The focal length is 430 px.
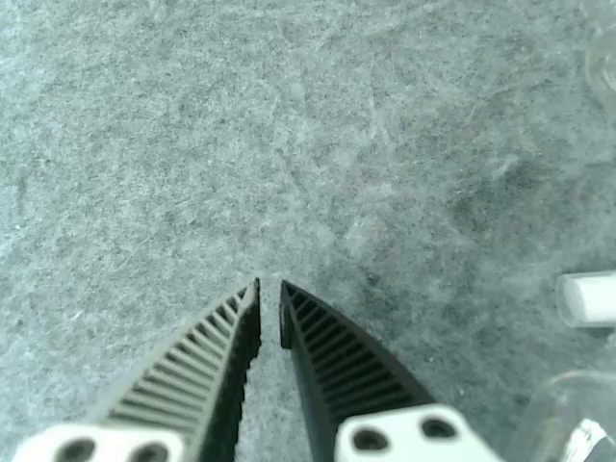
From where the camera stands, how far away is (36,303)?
0.16 metres

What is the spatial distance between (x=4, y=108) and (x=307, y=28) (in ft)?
0.43

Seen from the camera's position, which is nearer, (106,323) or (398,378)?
(398,378)

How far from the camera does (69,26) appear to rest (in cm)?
18.7

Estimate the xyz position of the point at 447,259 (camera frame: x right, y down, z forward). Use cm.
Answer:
(4.6, 0.8, 14.4)

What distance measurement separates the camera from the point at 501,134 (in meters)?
0.15

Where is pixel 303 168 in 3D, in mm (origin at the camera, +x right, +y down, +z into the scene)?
(-1, -24, 158)

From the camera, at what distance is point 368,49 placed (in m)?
0.17

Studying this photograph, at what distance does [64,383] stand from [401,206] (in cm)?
13.1

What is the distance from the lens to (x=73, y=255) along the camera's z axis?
161mm

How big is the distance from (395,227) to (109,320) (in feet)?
0.34

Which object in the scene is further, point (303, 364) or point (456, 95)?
point (456, 95)

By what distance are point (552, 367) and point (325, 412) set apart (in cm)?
8.8

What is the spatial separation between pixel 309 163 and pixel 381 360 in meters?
0.09

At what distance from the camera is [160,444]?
0.07 m

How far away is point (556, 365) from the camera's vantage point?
5.21 inches

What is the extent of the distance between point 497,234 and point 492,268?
0.45 inches

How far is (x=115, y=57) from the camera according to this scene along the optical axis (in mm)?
180

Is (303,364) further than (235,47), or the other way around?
(235,47)

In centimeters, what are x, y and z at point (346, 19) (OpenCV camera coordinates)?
(1.5, -8.4, 17.0)

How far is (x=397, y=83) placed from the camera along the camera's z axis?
161 millimetres
